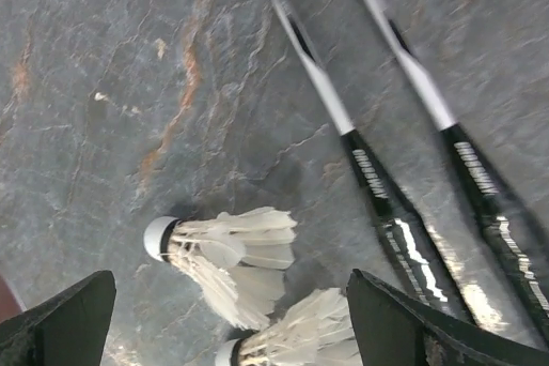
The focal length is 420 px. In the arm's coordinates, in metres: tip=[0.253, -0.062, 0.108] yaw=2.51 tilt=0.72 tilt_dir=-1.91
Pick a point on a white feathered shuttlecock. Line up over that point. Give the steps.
White feathered shuttlecock: pixel (244, 273)
Spot straight below the gripper: (270, 231)
Offset right in the picture ~ -0.017 m
Offset up in the picture ~ -0.026 m
Picture right, in the arm's axes = (cos(yaw), sin(yaw)) = (cos(2.51), sin(2.51)) = (-0.807, 0.590)
Picture up, in the arm's axes = (-sin(yaw), cos(yaw)) = (-0.590, -0.807)
Move = offset right * picture right + offset up * picture up = -0.017 * (-0.807, 0.590) + (-0.026) * (-0.590, -0.807) = (0.029, 0.011) m
Target = tip + move = (0.253, -0.062) + (0.029, 0.011) = (0.282, -0.051) m
Length of the move = sqrt(0.029**2 + 0.011**2) = 0.031 m
Already lined up (within 0.02 m)? 0.031 >= 0.02, so no
